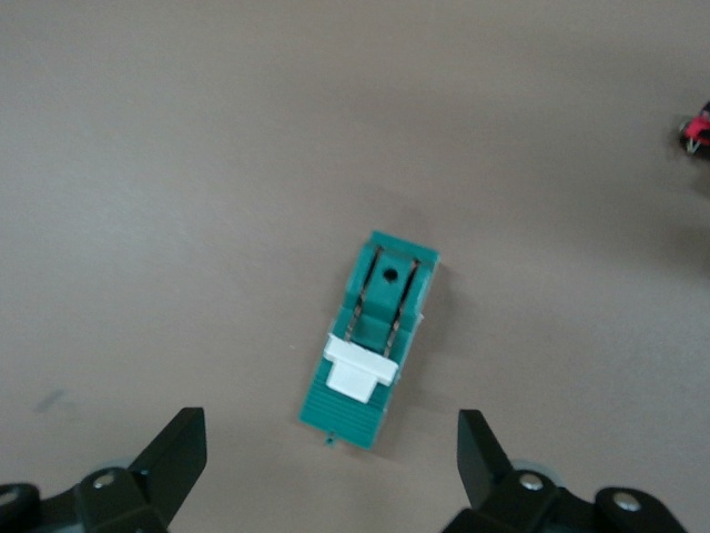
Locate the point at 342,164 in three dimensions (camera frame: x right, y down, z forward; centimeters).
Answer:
(-1.1, -7.5, 30.2)

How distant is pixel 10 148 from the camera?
0.32 meters

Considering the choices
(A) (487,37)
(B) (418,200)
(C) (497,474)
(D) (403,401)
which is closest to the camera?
(C) (497,474)

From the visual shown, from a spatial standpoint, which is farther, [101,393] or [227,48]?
[227,48]

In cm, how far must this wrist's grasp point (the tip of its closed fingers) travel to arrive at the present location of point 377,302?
8.4

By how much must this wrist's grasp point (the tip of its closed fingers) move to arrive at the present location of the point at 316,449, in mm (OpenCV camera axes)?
(-15, 45, 95)

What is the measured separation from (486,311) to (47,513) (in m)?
0.23

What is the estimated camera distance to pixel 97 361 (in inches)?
11.02

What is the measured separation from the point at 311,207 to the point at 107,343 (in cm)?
16.3

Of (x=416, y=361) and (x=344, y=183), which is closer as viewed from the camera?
(x=416, y=361)

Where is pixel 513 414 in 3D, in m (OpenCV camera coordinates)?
(0.093, 0.086, 0.257)

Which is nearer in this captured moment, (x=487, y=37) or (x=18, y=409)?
(x=18, y=409)

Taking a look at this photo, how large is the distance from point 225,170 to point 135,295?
4.18 inches

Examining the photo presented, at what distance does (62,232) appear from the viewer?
0.30 meters

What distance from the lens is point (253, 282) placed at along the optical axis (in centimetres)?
28.6

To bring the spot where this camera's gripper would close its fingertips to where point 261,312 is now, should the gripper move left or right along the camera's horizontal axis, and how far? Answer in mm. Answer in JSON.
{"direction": "left", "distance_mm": 53}

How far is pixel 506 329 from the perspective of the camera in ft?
0.88

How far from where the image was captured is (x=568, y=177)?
0.954ft

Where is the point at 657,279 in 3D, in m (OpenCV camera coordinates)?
(0.190, 0.005, 0.271)

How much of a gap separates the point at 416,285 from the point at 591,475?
0.501 ft

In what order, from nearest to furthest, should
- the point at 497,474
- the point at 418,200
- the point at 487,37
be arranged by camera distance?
the point at 497,474
the point at 418,200
the point at 487,37

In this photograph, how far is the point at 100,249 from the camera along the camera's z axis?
0.979 feet

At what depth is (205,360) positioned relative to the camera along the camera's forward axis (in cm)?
27.6

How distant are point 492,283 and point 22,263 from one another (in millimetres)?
323

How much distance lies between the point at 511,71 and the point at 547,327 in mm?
186

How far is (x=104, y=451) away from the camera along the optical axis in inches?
10.48

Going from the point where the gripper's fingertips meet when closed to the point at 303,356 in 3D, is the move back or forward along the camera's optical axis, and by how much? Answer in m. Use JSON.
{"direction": "forward", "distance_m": 0.109}
